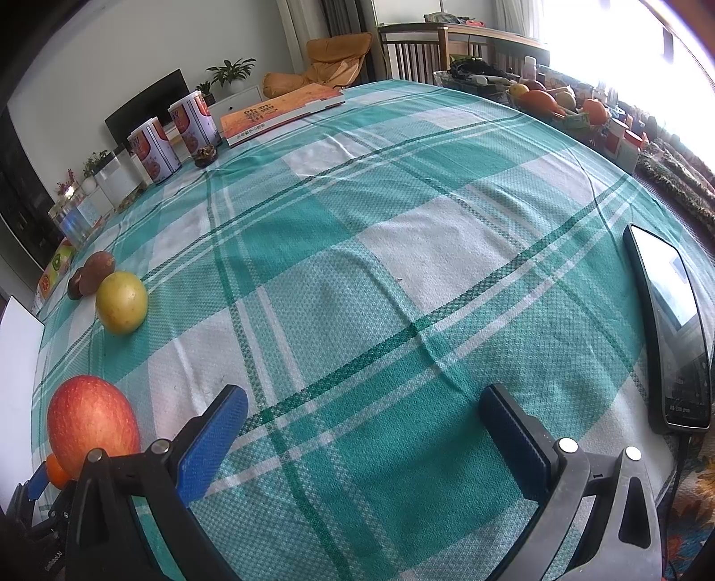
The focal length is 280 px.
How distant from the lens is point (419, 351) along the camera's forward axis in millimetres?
125

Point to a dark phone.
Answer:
(670, 331)

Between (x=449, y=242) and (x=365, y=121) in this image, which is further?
(x=365, y=121)

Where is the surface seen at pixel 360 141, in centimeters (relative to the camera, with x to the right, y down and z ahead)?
(-0.2, -18.0, 25.9)

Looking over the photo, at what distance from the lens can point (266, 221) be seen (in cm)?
20.4

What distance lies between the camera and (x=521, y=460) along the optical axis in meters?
0.067

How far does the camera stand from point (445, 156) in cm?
22.0

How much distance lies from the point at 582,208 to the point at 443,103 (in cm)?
28.3

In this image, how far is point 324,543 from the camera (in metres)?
0.083

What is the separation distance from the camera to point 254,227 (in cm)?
20.3

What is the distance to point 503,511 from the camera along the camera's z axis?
0.255ft

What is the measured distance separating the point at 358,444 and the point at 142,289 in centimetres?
19.3

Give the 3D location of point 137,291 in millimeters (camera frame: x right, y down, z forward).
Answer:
(-169, -12, 156)

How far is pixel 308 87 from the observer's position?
0.403 meters

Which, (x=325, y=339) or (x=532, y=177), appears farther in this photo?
(x=532, y=177)

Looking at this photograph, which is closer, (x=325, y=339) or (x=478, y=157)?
(x=325, y=339)

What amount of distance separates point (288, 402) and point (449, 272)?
0.356 feet

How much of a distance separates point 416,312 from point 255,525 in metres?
0.131
